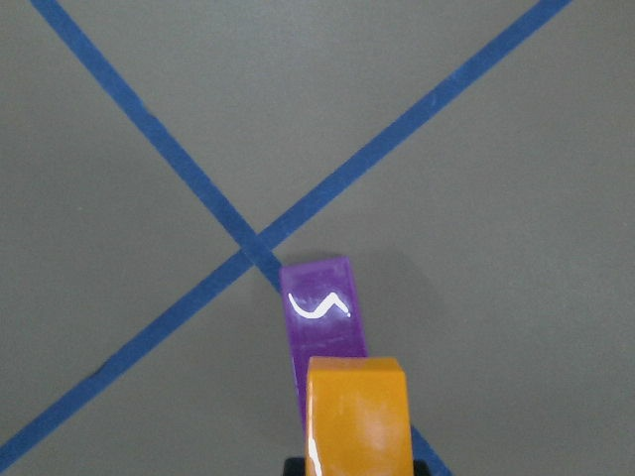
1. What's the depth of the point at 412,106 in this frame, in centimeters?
21.7
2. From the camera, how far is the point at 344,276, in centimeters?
19.6
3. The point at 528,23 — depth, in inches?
8.5
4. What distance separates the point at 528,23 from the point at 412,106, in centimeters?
6.8
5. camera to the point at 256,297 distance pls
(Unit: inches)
8.6
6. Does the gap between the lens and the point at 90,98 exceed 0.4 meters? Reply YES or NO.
NO
